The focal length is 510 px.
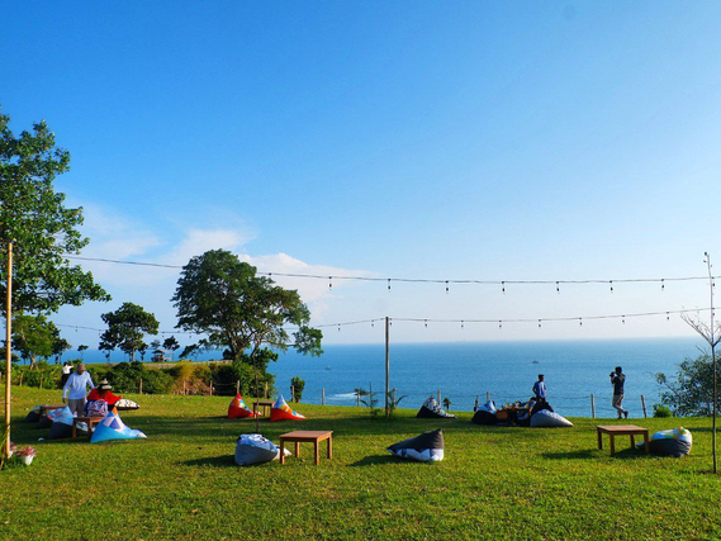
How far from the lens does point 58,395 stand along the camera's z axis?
22.2 m

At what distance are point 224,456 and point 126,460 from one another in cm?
182

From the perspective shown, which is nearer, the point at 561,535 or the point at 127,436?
the point at 561,535

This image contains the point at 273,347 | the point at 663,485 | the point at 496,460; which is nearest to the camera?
the point at 663,485

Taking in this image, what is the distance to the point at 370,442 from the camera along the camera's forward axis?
11567 mm

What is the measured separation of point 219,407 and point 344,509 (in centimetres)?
1526

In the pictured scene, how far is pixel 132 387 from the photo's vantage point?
109 ft

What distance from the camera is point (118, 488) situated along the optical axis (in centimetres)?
785

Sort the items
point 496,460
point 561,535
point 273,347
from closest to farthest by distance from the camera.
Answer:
point 561,535 → point 496,460 → point 273,347

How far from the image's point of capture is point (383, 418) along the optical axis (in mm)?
16374

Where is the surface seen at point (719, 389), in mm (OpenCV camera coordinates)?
(22778, 7574, 31883)

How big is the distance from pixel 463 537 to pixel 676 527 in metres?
2.51

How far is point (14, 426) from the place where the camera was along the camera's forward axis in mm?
14350

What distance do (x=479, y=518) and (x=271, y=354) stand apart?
121ft

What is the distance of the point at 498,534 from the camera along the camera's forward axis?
18.7 feet

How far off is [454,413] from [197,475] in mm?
13480

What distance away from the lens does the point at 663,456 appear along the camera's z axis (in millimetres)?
9386

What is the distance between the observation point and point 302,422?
15.7 m

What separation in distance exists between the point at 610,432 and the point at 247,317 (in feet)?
111

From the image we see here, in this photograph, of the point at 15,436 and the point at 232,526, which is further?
the point at 15,436

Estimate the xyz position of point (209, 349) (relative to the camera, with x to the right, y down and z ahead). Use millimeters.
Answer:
(-12353, 6465, 42436)

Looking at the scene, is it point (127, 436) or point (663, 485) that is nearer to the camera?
point (663, 485)

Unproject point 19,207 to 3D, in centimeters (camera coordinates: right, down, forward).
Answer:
(-1175, -218, 1804)
